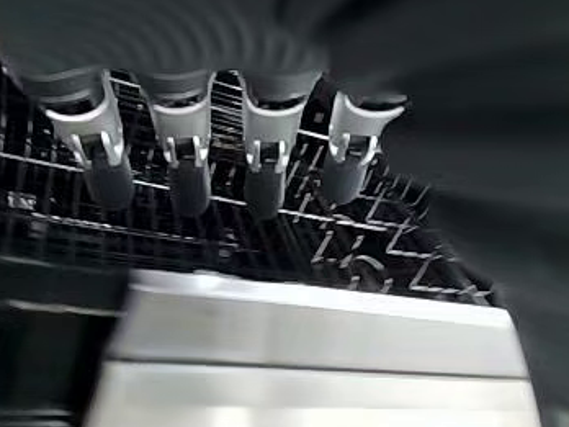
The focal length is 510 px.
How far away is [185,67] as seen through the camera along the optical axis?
0.267ft

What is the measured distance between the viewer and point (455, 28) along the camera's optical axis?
5.7cm

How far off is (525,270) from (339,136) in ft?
0.286

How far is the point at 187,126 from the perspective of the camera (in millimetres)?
143

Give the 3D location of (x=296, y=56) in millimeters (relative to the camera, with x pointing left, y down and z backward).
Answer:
(-2, -23, -76)

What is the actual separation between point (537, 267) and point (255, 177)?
10.9 centimetres

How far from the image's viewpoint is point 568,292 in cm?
6.2

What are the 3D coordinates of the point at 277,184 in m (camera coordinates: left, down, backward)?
(0.002, -0.009, -0.168)

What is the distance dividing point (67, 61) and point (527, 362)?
0.272ft

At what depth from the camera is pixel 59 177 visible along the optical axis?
39.2 centimetres

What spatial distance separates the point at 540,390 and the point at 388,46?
0.053 m

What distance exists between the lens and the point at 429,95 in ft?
0.209

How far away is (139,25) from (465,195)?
0.165ft

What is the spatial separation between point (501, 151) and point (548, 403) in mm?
40

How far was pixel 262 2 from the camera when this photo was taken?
0.067m

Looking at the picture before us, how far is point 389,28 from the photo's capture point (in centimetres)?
6.1

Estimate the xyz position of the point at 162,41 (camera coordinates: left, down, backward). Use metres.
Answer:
(0.018, -0.025, -0.076)

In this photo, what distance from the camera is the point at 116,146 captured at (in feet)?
0.449
